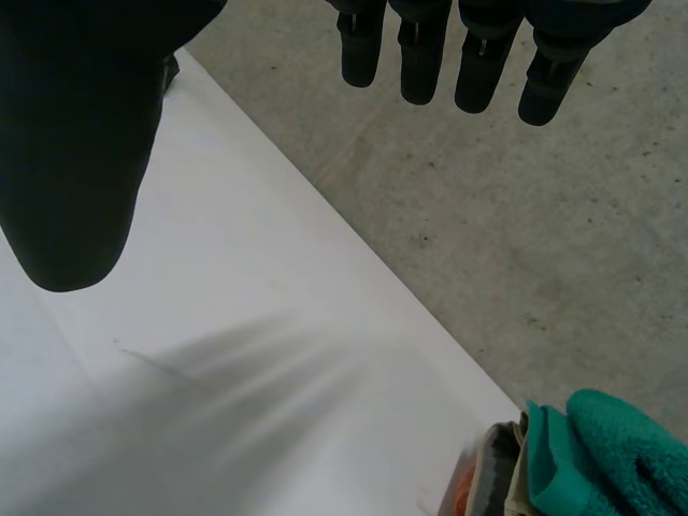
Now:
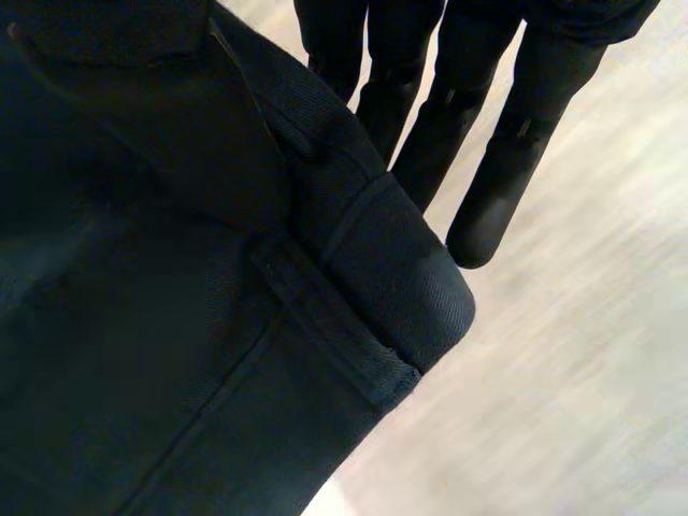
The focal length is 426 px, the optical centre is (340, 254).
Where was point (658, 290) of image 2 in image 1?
out of view
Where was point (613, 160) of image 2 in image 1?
out of view
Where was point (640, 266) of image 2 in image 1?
out of view
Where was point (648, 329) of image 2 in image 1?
out of view
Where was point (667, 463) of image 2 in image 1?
out of view
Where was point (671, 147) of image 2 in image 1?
out of view
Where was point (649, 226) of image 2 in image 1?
out of view
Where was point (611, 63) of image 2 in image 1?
out of view
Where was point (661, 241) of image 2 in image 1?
out of view
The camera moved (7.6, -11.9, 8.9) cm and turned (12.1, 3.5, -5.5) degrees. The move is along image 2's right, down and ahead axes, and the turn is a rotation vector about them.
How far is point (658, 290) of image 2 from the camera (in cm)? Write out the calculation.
In image 1: out of view, so can't triangulate
Depth by eye ≈ 49.8 cm
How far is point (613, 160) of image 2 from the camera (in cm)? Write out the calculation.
In image 1: out of view, so can't triangulate
Depth by eye ≈ 54.0 cm
